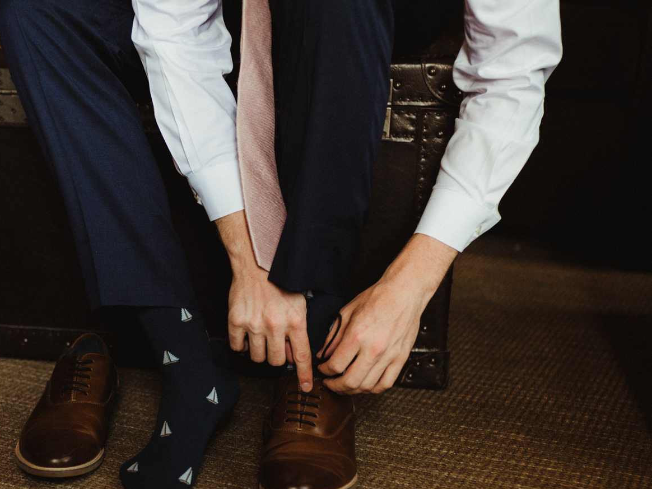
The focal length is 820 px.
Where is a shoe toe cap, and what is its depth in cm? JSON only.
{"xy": [301, 478], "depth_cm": 88.8}
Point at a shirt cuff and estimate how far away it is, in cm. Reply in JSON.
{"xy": [455, 218], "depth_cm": 90.8}
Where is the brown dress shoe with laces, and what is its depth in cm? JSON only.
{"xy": [70, 413], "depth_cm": 101.9}
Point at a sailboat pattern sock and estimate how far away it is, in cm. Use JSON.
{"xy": [180, 409], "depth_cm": 96.8}
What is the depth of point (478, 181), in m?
0.91
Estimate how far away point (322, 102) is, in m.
0.88
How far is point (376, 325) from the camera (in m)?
0.89
